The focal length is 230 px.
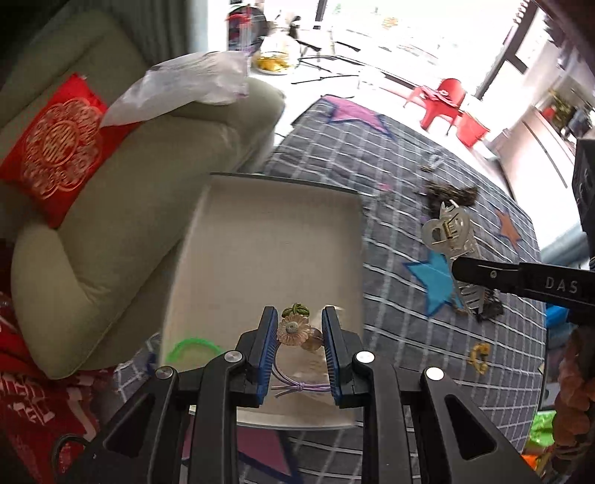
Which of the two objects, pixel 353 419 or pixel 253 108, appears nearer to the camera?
pixel 353 419

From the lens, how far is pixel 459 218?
14.3 cm

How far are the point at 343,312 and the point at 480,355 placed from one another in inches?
10.14

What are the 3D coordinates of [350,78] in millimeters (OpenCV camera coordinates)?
(435, -1524, 1529)

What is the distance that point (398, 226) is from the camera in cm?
32.7

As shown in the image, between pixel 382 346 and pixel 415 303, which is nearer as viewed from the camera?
pixel 382 346

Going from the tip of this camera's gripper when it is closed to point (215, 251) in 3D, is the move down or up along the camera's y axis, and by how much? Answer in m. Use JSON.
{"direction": "up", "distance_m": 0.038}

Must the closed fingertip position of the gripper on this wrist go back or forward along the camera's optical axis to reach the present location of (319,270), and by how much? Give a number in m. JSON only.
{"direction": "forward", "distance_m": 0.147}

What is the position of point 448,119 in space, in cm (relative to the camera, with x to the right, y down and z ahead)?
(152.5, -139.0, 168.9)

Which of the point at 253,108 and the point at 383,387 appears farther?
the point at 253,108

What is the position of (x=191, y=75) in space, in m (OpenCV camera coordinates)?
(-0.309, -0.508, 0.449)

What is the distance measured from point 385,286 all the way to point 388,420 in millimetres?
250

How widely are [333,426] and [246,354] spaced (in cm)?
17.3

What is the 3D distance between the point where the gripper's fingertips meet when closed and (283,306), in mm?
126

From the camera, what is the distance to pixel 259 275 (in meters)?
0.264

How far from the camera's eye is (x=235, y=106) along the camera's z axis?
19.04 inches

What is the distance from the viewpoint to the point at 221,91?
0.417 m

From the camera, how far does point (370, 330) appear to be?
25.5 centimetres

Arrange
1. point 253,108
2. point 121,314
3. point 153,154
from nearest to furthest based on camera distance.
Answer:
point 121,314 < point 153,154 < point 253,108

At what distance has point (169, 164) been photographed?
425mm

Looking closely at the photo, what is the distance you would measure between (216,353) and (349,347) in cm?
18.7

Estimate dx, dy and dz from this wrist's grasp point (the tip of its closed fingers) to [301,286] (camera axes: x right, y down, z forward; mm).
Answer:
(1, 3, 135)

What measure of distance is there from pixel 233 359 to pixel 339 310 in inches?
7.78

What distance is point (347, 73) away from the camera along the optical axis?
131.4 centimetres

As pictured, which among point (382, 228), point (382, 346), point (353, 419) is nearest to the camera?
point (353, 419)

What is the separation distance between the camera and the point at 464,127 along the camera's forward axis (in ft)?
4.879

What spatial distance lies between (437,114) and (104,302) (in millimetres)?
2228
